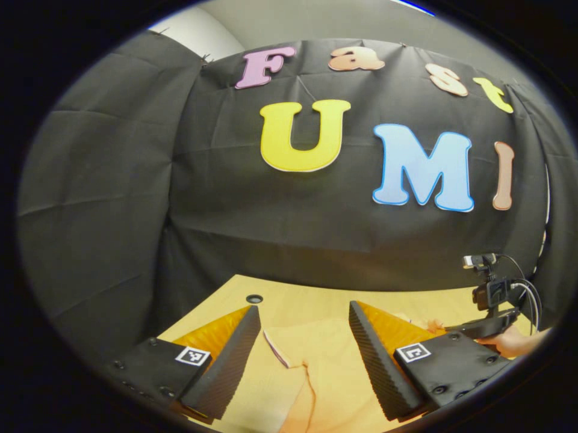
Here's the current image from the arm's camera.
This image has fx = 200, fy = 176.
Operator: how far is the spot at (189, 235) from the spot at (302, 190) in real life
(A) 0.38 m (B) 0.09 m (C) 0.04 m (D) 0.18 m
Robot: A
Operator: Does the spot at (295, 178) appear deeper in the image than the spot at (230, 303)?
(A) No (B) Yes
Robot: B
Operator: How much is the distance from the spot at (344, 293) to the spot at (230, 303)?
(A) 0.57 m (B) 0.26 m
Robot: B
Operator: Does the spot at (325, 118) lie beyond 0.6 m of the camera?
(A) No (B) Yes
Robot: A
Operator: Straight-line distance, the spot at (295, 178) to the spot at (194, 105)?
(A) 0.48 m (B) 1.02 m (C) 2.20 m
Robot: A
